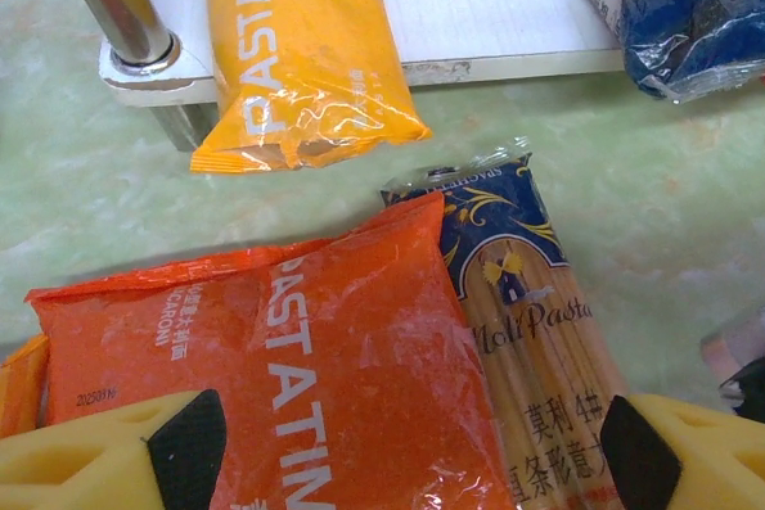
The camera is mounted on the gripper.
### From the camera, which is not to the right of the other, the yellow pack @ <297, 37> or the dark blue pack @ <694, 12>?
The yellow pack.

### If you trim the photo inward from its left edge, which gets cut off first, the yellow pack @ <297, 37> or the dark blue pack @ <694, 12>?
The yellow pack.

